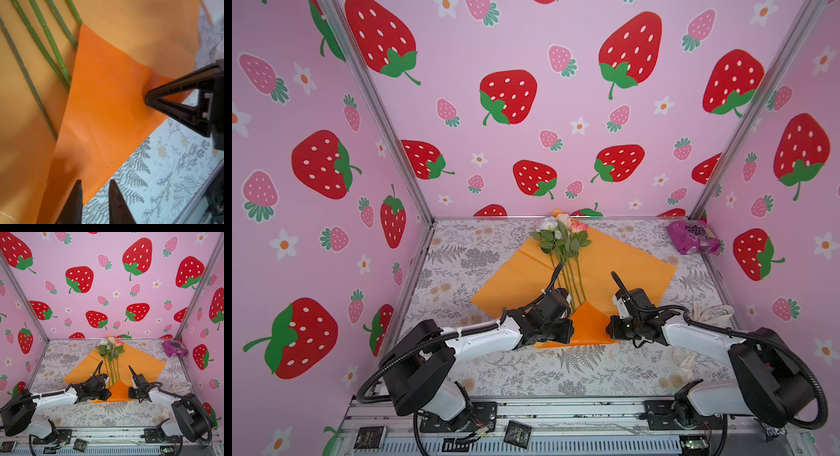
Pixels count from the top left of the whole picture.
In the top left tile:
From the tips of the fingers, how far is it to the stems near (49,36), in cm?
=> 13.4
